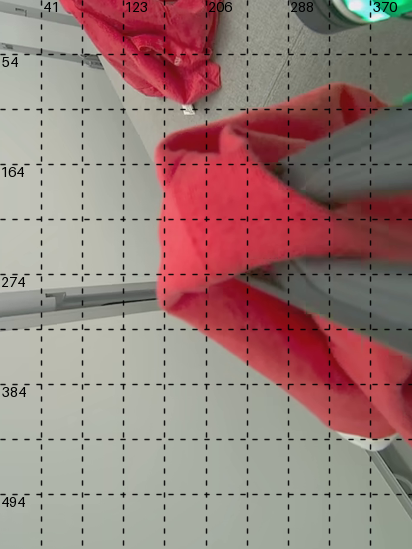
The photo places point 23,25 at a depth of 129.7 cm.
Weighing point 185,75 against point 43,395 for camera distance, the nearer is point 185,75.
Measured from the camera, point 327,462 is 67.7 cm away.
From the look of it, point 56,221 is 84.5 cm from the camera.
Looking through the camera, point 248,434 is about 66.6 cm away.
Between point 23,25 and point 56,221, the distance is 91.2 cm.
